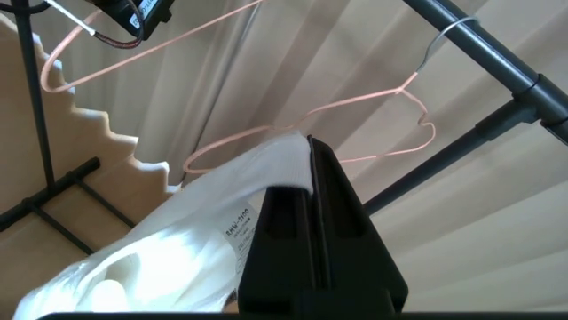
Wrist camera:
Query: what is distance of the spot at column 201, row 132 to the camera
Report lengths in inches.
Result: It's about 41.9 in away.
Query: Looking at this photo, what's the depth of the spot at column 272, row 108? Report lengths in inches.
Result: I'd estimate 35.6 in.
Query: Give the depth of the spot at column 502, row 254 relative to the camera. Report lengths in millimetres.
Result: That's 771 mm.
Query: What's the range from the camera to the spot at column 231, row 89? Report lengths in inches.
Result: Looks like 35.4 in.
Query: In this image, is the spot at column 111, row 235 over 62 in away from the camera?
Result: no
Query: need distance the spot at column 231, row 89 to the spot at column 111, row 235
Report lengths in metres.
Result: About 0.725 m apart.
